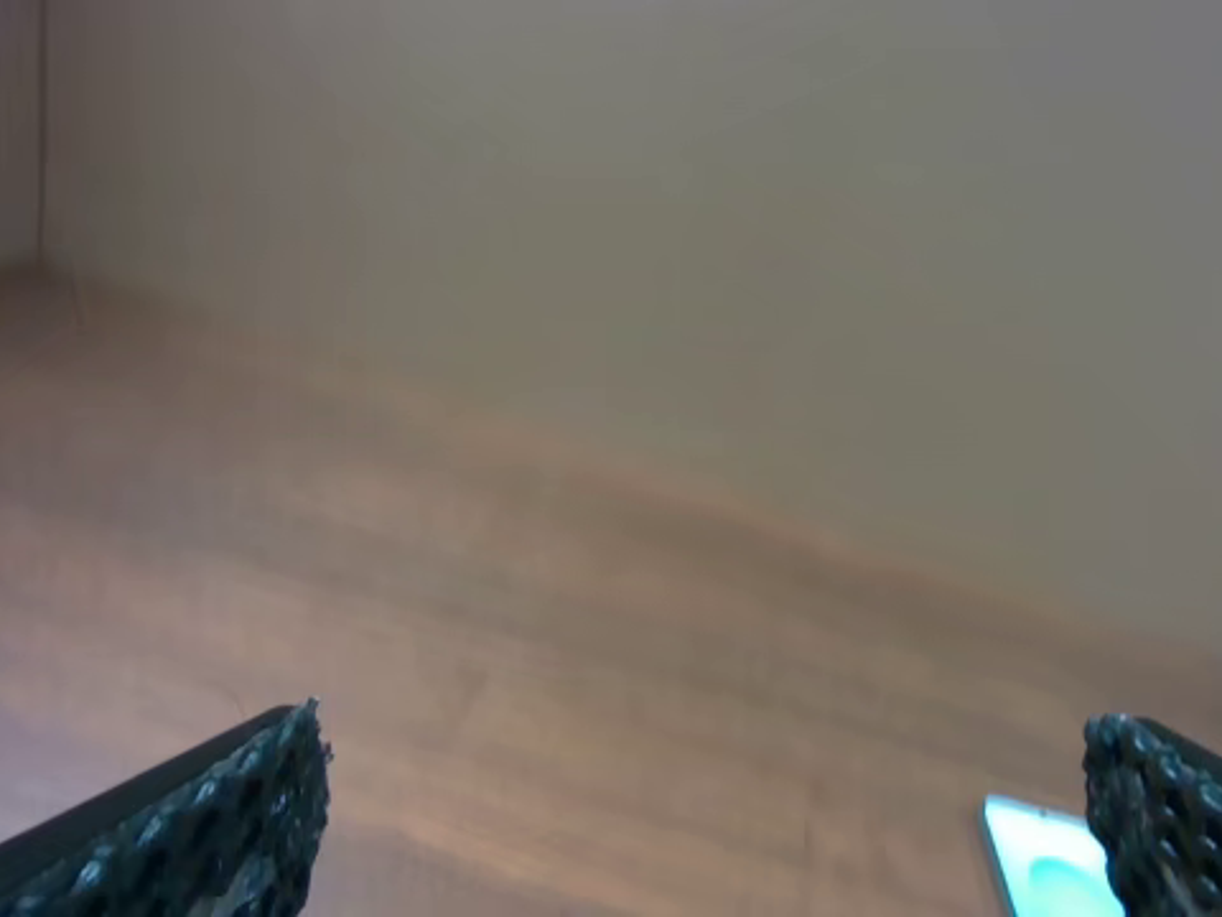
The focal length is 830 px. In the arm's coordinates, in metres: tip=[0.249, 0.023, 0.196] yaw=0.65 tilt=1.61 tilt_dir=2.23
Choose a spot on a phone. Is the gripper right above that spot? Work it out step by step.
Phone: at (1047, 852)
Spot straight below the gripper: below the image
Offset right in the image ≈ 0.235 m
Offset up in the image ≈ 0.216 m
Image right, in the arm's axes = (cos(yaw), sin(yaw)) = (cos(0.65), sin(0.65)) = (0.796, 0.605)
Image up, in the arm's axes = (-sin(yaw), cos(yaw)) = (-0.605, 0.796)
Move = offset right × image right + offset up × image up = 0.235 × (0.796, 0.605) + 0.216 × (-0.605, 0.796) = (0.056, 0.314) m
Goal = tip + move = (0.249, 0.023) + (0.056, 0.314) = (0.305, 0.337) m
Length of the move = √(0.056² + 0.314²) = 0.319 m
Lined up (within 0.02 m)? 0.319 ≥ 0.02, so no
